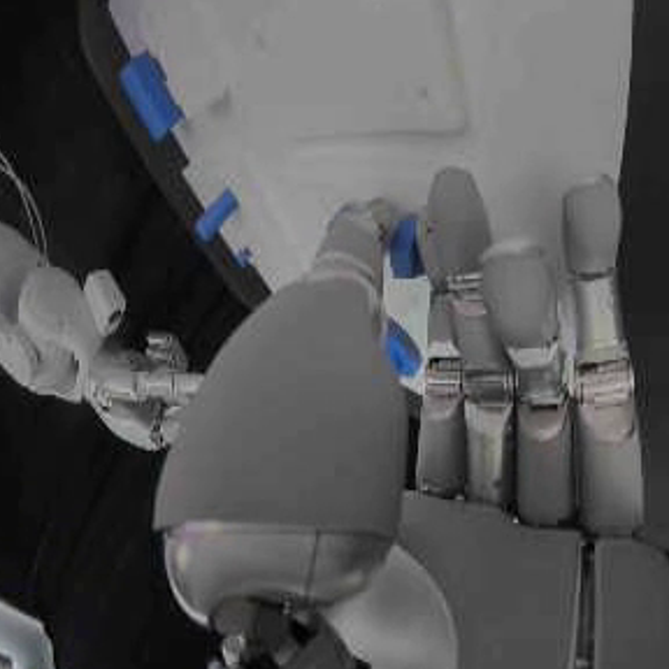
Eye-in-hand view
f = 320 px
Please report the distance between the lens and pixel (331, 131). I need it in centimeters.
12.8 centimeters
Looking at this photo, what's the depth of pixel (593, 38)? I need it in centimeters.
4.6 centimeters
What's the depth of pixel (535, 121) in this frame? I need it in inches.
2.8 inches
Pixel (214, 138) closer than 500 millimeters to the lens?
yes
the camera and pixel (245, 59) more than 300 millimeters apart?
no
